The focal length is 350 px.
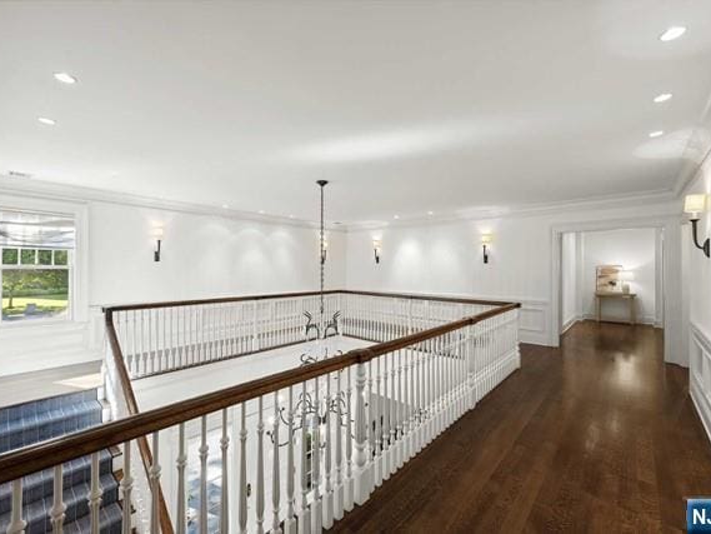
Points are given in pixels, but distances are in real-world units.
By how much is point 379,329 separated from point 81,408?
4475 mm

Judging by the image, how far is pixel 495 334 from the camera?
14.3ft

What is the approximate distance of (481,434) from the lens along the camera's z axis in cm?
310

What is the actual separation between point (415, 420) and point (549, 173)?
3.54 metres

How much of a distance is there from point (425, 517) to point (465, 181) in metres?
4.13

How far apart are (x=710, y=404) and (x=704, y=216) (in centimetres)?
184

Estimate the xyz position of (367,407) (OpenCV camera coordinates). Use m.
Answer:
(0.09, 0.92, 2.28)

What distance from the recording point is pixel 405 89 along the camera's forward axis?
2.38 metres

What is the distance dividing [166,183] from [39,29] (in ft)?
11.3

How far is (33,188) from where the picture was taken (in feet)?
16.6

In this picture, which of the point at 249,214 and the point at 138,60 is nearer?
the point at 138,60

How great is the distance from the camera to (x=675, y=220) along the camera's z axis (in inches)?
207

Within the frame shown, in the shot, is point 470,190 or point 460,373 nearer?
point 460,373

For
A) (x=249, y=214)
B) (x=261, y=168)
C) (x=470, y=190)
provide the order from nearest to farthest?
(x=261, y=168) → (x=470, y=190) → (x=249, y=214)

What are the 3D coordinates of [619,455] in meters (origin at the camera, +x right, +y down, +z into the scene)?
(2.10, 1.50, 2.70)

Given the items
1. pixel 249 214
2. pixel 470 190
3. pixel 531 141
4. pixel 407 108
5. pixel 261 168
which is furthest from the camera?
pixel 249 214

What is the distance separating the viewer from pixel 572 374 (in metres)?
4.68

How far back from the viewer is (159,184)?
5.17m

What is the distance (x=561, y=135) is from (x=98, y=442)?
386 cm

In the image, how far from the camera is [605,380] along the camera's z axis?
4.40 metres

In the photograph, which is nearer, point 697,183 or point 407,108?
point 407,108

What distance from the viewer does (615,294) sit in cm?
861

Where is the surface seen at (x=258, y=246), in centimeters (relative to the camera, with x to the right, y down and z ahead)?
(-218, -45, 782)
